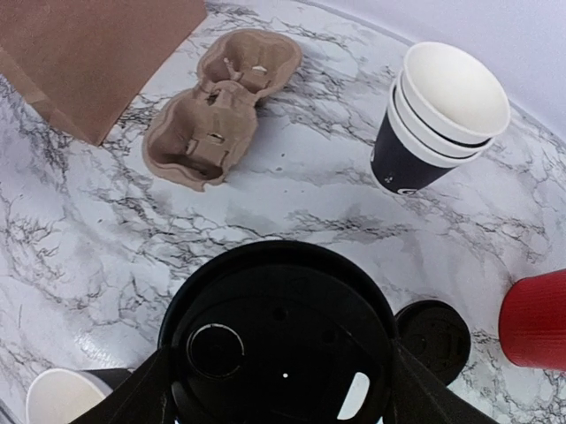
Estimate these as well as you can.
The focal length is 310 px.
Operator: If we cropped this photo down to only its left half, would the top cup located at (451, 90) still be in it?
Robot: no
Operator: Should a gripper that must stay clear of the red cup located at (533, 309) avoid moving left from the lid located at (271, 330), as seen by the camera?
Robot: no
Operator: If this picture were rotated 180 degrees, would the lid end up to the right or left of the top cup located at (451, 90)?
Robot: right
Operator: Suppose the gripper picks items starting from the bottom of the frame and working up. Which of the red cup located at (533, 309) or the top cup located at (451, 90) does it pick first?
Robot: the red cup
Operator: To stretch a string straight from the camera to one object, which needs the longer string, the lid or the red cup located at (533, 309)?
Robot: the red cup
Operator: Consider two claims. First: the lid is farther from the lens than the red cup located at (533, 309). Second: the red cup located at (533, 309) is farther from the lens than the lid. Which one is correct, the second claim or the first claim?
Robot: the second claim
